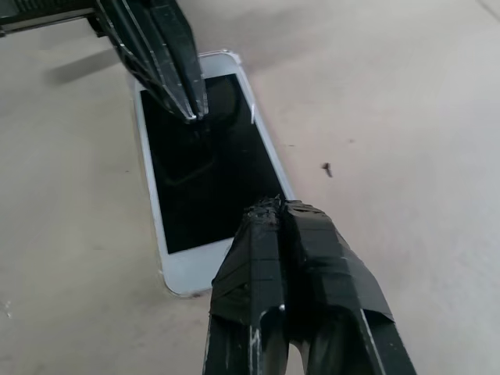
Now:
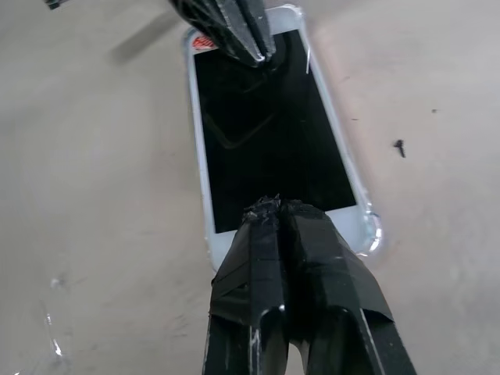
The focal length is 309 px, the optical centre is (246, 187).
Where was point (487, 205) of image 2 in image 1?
[397, 214]
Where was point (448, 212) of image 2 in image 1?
[368, 221]
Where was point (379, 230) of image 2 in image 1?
hidden
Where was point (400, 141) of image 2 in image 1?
[327, 164]
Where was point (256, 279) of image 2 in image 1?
on the gripper
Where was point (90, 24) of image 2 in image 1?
[22, 46]
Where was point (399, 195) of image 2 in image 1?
[330, 209]
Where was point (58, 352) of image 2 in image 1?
out of view
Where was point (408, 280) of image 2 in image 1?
hidden
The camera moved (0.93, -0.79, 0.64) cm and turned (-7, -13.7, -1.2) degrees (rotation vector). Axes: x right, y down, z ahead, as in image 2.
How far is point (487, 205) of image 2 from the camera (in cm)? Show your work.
In image 1: (397, 214)
Lens distortion: small
Corrected for the turn = (397, 214) rotated by (7, 13.7, 1.2) degrees = (502, 182)
Disparity in y = 182 - 205 = -23 px
Pixels from centre = 182 - 187 = -5 px
Depth = (focal length · move down - pixels from centre · move ahead) / disparity = (309 · (-0.79) - (-5) · 0.64) / (-23) = (-244.11 - (-3.2)) / (-23) = -240.91 / (-23) = 10.5 cm
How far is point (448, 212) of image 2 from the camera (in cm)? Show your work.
In image 1: (368, 221)
Lens distortion: small
Corrected for the turn = (368, 221) rotated by (7, 13.7, 1.2) degrees = (463, 189)
Disparity in y = 189 - 212 = -23 px
Pixels from centre = 189 - 187 = 2 px
Depth = (focal length · move down - pixels from centre · move ahead) / disparity = (309 · (-0.79) - 2 · 0.64) / (-23) = (-244.11 - 1.28) / (-23) = -245.39 / (-23) = 10.7 cm
